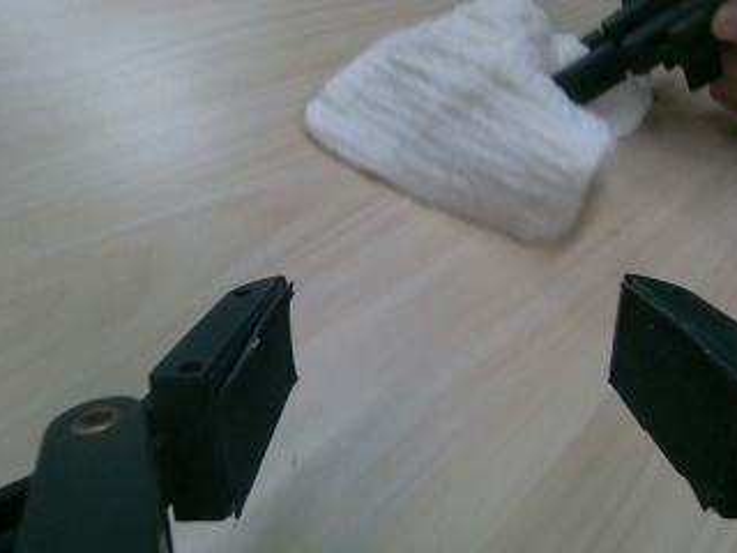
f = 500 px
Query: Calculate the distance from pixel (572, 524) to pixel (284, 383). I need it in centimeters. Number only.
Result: 10.8
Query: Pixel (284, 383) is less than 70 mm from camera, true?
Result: No.
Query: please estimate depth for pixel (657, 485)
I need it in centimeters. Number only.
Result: 15.8
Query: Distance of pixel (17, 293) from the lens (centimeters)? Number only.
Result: 17.0
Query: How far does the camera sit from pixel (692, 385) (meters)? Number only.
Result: 0.073
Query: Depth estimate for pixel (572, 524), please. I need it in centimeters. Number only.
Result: 14.8
